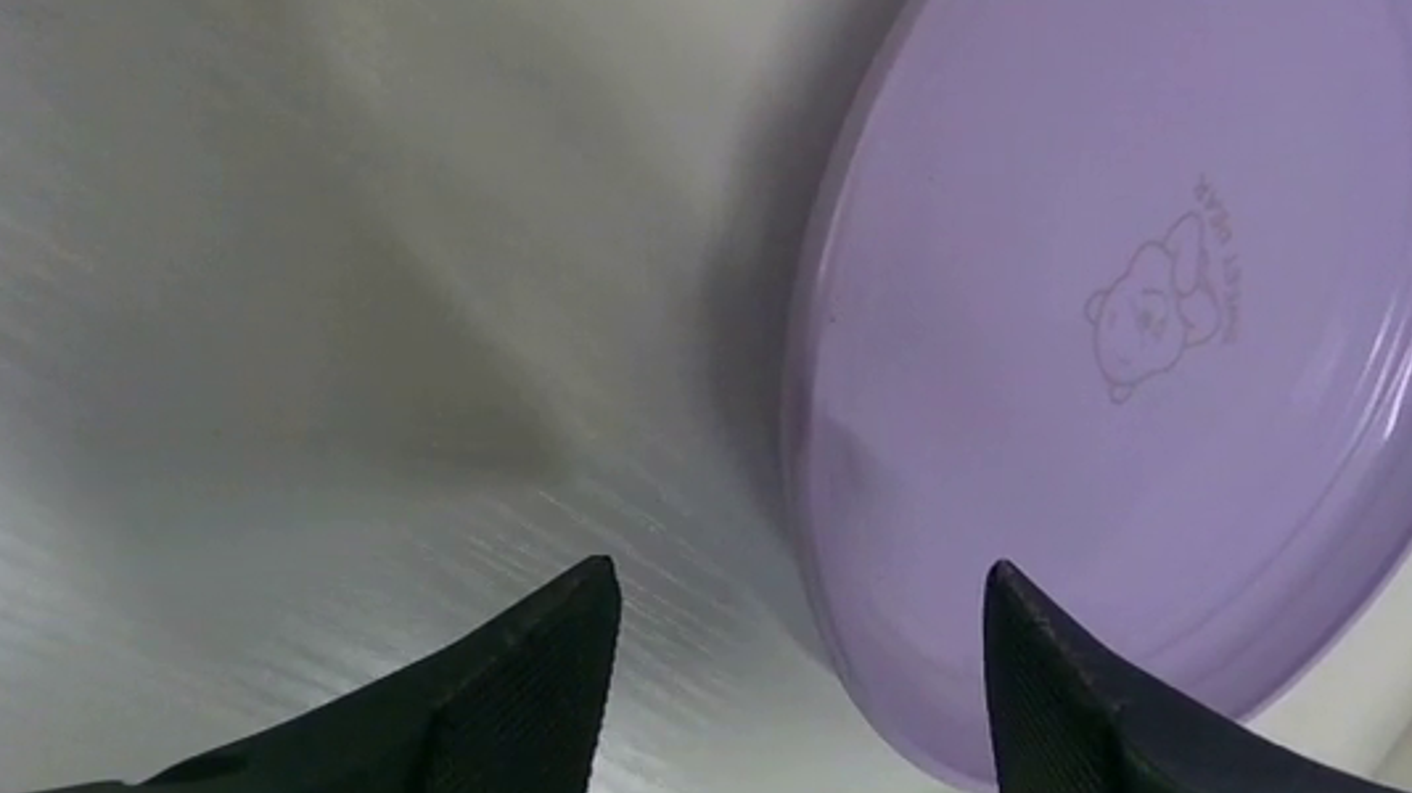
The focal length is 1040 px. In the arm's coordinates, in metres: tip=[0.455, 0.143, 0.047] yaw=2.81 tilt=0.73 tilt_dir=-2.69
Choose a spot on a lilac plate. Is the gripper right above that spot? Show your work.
Lilac plate: at (1191, 210)
Spot straight below the gripper: (693, 492)
Gap right in the image ≈ 0.108 m
Gap up in the image ≈ 0.039 m
Image right, in the arm's axes = (cos(yaw), sin(yaw)) = (cos(2.81), sin(2.81)) = (-0.946, 0.326)
Image up, in the arm's axes = (-sin(yaw), cos(yaw)) = (-0.326, -0.946)
Move = gap right × image right + gap up × image up = 0.108 × (-0.946, 0.326) + 0.039 × (-0.326, -0.946) = (-0.115, -0.002) m
Goal = tip + move = (0.455, 0.143) + (-0.115, -0.002) = (0.340, 0.141) m
Distance to move = √((-0.115)² + (-0.002)²) = 0.115 m
Lined up (within 0.02 m)? 0.115 ≥ 0.02, so no
